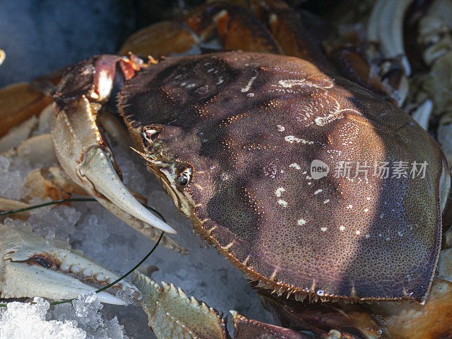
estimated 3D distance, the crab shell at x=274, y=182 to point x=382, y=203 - 47 mm
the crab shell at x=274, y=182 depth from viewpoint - 244 mm
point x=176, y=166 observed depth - 255 mm
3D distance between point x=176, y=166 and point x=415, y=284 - 113 mm
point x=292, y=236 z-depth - 239 mm
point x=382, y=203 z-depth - 242 mm
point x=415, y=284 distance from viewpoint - 235 mm
